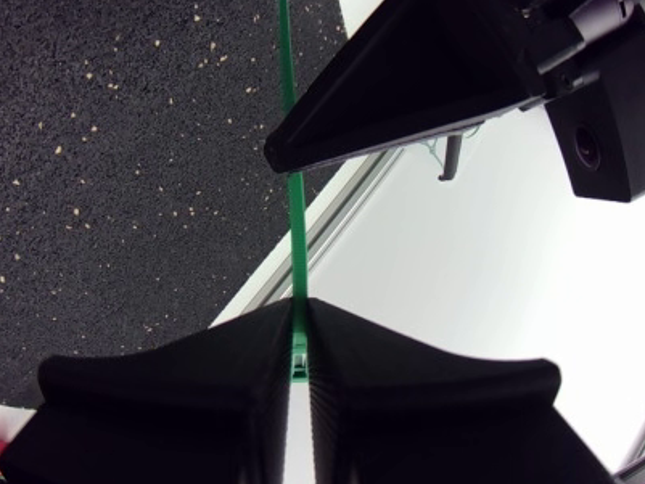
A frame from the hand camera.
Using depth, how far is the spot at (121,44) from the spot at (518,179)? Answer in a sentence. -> The distance is about 26.8 in.
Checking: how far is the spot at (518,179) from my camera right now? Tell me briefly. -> About 25.0 in from the camera.
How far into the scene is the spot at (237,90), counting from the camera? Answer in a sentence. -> It's 12.7 in away.
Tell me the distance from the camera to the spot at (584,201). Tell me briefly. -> Close to 23.0 in.
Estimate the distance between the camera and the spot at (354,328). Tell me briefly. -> Around 3.0 in.
